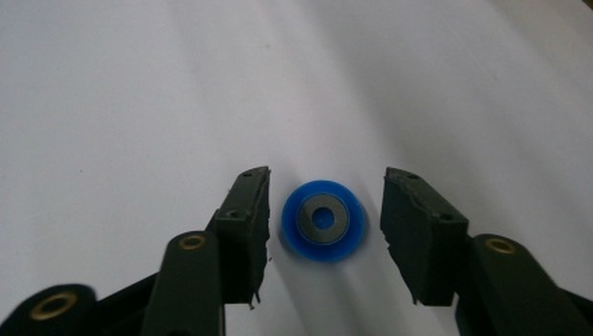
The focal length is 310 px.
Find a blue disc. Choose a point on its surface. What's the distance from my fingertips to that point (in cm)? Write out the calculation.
Where the fingertips would meet: pixel (320, 185), depth ≈ 11.2 cm
Blue disc: pixel (322, 212), depth ≈ 11.1 cm
Forward = object depth - fingertip depth = 11.1 - 11.2 = -0.1 cm
Right of the fingertips ≈ 0.1 cm
Down from the fingertips ≈ 1.0 cm
Total distance = √(forward² + right² + down²) = √((-0.1)² + 0.1² + 1.0²) = 1.0 cm
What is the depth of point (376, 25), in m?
0.147
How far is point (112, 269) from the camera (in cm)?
11.3
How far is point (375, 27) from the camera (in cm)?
14.7
